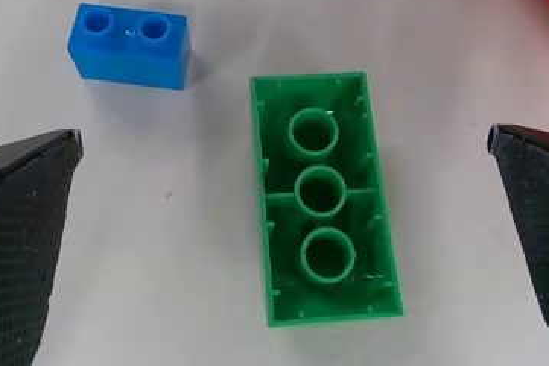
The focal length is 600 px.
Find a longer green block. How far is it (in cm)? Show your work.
Location: (324, 198)
Edges: (316, 76), (335, 321)
Span in the image = √((335 - 316)² + (321 - 76)²) = 246 px
Actual span ≈ 6.6 cm
Distance from the camera = focal length · actual span / span in the image = 600 · 6.6 / 246 = 16.1 cm
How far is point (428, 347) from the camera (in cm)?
15.7
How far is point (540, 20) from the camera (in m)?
0.200
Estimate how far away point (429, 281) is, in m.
0.163
